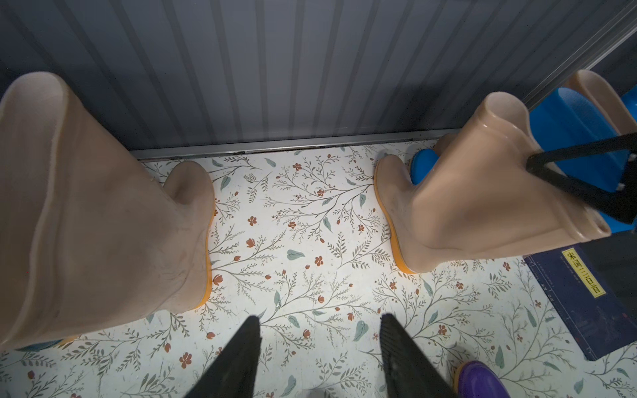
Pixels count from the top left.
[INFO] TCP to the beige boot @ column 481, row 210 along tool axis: 17.8 centimetres.
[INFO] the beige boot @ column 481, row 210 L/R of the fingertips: Right.
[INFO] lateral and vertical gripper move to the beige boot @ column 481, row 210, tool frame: 20.3 centimetres right, then 5.0 centimetres down.
